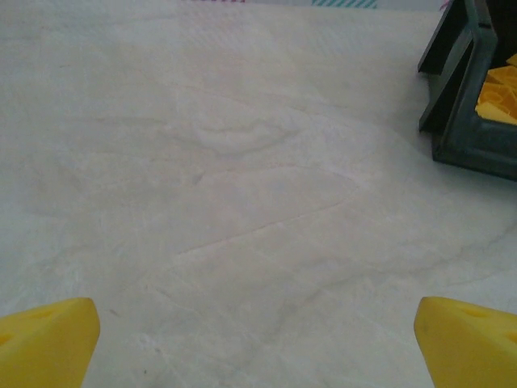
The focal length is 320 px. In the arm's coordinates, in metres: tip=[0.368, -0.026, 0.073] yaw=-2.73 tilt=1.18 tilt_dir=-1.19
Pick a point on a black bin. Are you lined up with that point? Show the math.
Black bin: pixel (474, 38)
Spot straight below the gripper: (246, 364)
Error right in the image: about 0.123 m
Error up in the image: about 0.148 m
Image right, in the arm's axes = (cos(yaw), sin(yaw)) = (cos(-2.73), sin(-2.73)) = (-0.916, -0.400)
Image up, in the arm's axes = (-sin(yaw), cos(yaw)) = (0.400, -0.916)
Move = error right * image right + error up * image up = 0.123 * (-0.916, -0.400) + 0.148 * (0.400, -0.916) = (-0.053, -0.185) m
New position = tip + move = (0.368, -0.026) + (-0.053, -0.185) = (0.315, -0.211) m
Length of the move = sqrt((-0.053)^2 + (-0.185)^2) = 0.192 m
Lined up (within 0.02 m)? 0.192 >= 0.02, so no
